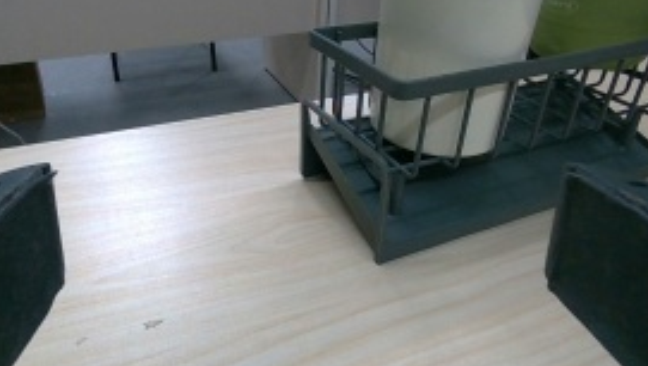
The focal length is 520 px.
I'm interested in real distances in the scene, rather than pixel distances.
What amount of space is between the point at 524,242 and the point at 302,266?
0.431 ft

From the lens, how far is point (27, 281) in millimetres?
78

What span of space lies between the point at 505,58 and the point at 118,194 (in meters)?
0.243

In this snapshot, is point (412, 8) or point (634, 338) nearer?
point (634, 338)

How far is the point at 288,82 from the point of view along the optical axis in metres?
2.045

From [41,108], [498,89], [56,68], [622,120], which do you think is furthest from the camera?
[56,68]

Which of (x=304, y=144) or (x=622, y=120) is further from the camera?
(x=622, y=120)

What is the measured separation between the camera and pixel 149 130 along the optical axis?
0.407 meters

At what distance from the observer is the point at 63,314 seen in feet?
0.795

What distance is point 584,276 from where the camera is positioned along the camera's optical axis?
94 mm

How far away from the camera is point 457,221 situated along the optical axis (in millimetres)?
304

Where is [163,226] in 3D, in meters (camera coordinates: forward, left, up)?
(0.305, 0.096, -0.026)

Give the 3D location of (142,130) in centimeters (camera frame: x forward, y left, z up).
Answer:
(40.6, 14.8, 4.3)

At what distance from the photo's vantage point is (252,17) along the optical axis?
1.566m

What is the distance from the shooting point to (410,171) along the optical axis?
28.0 cm

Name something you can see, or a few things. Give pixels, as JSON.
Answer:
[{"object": "basket", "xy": [500, 154]}]

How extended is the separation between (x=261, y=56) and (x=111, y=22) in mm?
1055

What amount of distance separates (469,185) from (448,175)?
0.044 feet
